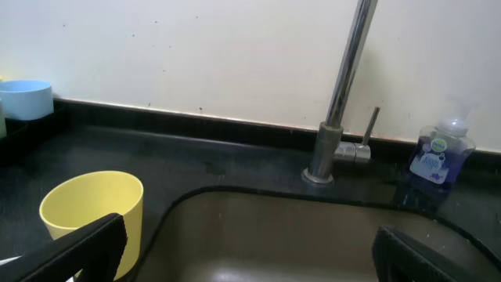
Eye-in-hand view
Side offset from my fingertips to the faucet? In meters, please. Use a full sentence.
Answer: Measured left/right from the fingertips, the faucet sits 0.128 m to the right.
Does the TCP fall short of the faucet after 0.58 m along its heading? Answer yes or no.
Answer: No
